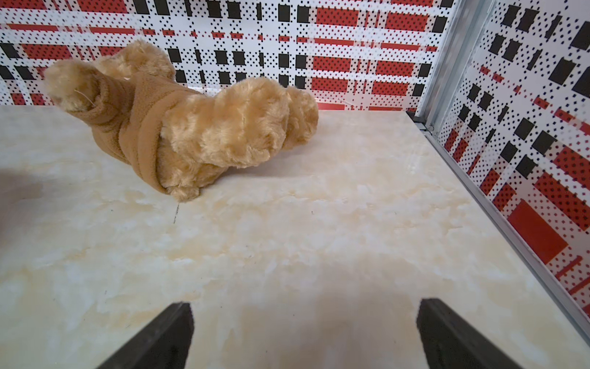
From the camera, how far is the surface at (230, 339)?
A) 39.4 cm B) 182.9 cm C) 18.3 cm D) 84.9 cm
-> C) 18.3 cm
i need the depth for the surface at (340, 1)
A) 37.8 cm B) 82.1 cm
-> A) 37.8 cm
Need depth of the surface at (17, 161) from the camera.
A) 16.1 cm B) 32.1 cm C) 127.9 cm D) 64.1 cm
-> B) 32.1 cm
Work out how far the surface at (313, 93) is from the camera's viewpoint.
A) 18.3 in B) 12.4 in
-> A) 18.3 in
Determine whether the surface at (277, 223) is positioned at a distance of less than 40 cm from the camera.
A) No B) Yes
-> B) Yes
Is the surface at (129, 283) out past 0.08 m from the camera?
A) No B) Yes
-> B) Yes
